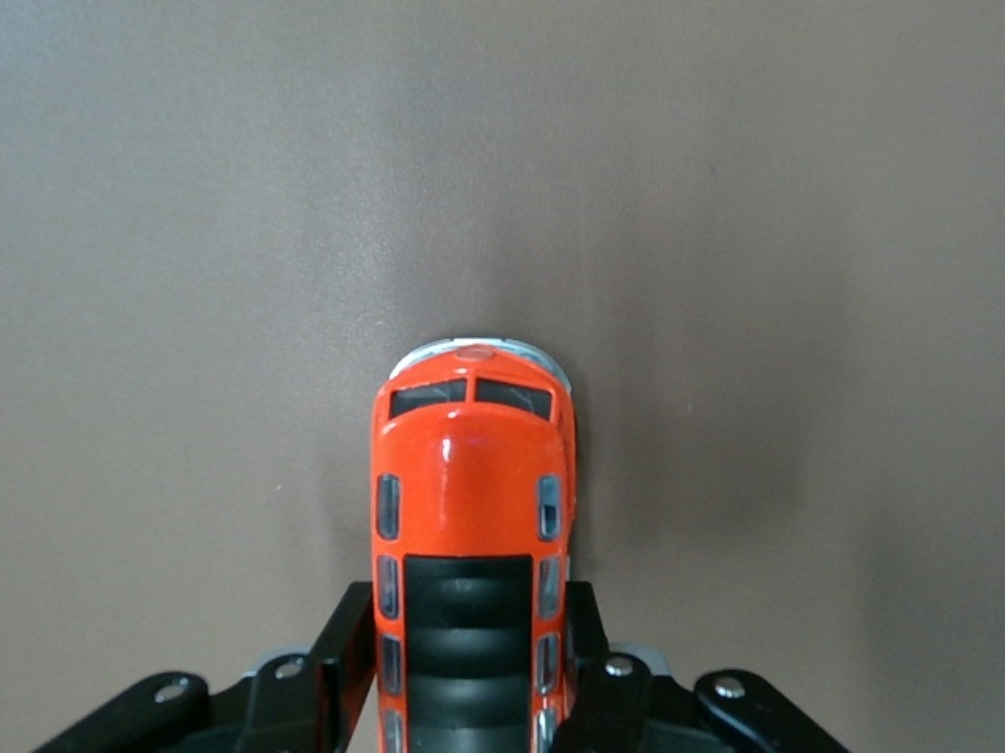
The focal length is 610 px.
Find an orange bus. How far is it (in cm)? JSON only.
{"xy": [473, 461], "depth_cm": 12.2}
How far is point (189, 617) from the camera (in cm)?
17.3
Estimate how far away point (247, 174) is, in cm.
15.9
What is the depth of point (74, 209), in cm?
15.9
